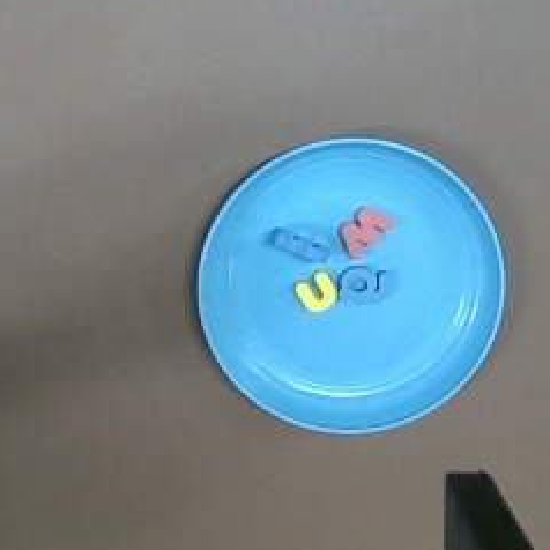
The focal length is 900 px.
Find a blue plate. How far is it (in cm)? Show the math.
Position in the image: (384, 241)
Edges: (199, 286), (504, 286)
Span in the image = 504 − 199 = 305 px
True span ≈ 19.7 cm
Distance = focal length × true span / span in the image = 900 × 19.7 / 305 = 58.1 cm
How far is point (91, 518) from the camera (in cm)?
63.1
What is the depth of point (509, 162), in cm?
58.5
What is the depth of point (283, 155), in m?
0.561
